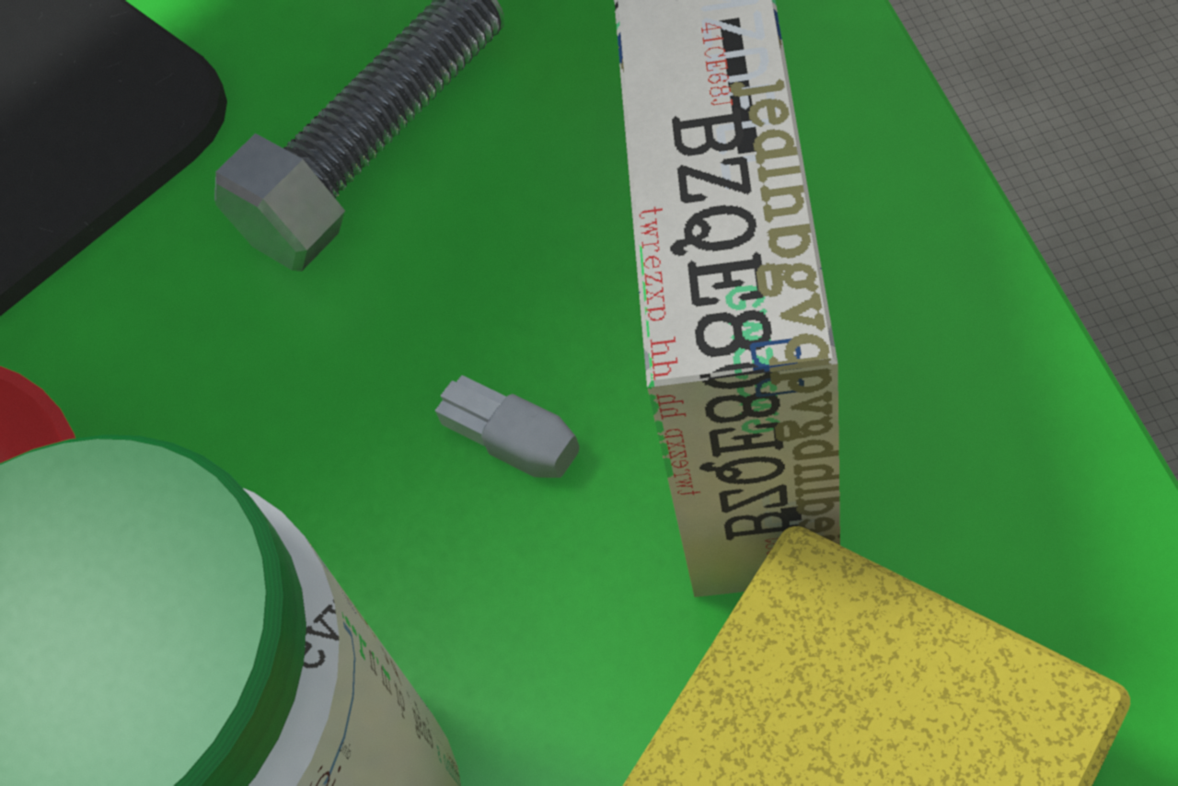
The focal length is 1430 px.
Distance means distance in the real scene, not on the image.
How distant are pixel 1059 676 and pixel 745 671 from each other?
0.058 m

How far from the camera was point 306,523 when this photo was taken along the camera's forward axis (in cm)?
35.1

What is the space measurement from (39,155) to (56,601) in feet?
0.786

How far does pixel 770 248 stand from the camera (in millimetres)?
260

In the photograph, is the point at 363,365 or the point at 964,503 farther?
the point at 363,365

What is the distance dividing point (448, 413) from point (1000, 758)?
15.4 centimetres

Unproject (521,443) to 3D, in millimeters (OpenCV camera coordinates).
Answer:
(-16, 12, 339)

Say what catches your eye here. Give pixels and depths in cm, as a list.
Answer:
- box (728, 283): 25.7 cm

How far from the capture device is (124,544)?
0.221 metres

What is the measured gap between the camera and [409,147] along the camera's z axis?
41.2cm

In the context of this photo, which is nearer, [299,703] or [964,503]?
[299,703]

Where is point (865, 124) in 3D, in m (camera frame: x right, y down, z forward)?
(0.075, -0.073, 0.390)

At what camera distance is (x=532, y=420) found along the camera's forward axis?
34.2cm

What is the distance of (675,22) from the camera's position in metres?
0.294

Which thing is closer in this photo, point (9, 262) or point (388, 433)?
point (388, 433)

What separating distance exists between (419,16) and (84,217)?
0.362 feet

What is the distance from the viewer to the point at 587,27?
427 mm

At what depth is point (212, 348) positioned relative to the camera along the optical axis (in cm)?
38.4
